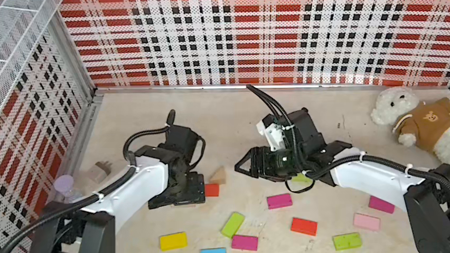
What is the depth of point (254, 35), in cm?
114.1
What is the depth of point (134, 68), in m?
1.24
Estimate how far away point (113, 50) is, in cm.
116.9
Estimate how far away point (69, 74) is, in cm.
117.2
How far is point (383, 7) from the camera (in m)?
1.07
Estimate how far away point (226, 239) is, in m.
0.92
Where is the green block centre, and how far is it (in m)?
(234, 222), 0.941 m
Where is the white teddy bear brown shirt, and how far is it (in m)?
(431, 127), 1.030 m
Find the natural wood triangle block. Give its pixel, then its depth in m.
(219, 175), 1.012 m
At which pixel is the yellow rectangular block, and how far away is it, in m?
(175, 241), 0.911 m
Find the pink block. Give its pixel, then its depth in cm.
(367, 222), 94.6 cm
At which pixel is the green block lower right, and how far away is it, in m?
(348, 241), 0.903 m
